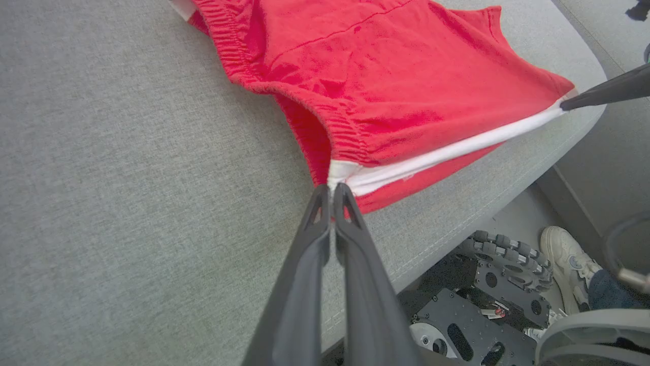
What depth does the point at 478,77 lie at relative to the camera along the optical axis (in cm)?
23.8

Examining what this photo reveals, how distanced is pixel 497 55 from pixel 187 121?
301 mm

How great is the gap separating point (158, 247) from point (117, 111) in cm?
8.5

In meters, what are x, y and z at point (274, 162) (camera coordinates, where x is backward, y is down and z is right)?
(-0.165, -0.008, -0.032)

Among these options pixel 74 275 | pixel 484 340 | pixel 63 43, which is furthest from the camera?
pixel 484 340

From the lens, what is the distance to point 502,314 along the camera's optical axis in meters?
0.417

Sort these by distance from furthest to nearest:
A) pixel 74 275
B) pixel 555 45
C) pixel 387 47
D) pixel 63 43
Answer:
1. pixel 555 45
2. pixel 387 47
3. pixel 63 43
4. pixel 74 275

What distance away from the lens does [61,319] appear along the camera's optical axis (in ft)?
0.377

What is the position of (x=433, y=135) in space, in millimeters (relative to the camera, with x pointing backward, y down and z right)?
(-167, -26, 75)

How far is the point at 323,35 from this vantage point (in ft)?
0.627

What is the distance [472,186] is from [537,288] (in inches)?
14.99

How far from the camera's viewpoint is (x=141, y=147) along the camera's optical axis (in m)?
0.143

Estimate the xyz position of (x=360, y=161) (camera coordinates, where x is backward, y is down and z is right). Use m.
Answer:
(-0.125, -0.006, 0.019)

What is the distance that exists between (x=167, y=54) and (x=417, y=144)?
0.175m

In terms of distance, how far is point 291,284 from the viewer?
0.062m

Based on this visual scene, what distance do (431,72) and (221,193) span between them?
20.4 centimetres

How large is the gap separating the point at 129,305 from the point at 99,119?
4.19 inches

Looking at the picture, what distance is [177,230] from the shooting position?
14.0 cm

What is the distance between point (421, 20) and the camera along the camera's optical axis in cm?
24.3

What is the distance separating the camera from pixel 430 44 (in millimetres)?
235

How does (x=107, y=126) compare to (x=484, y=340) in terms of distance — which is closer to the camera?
(x=107, y=126)

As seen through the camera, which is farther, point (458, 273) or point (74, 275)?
point (458, 273)

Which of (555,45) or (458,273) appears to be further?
(458,273)
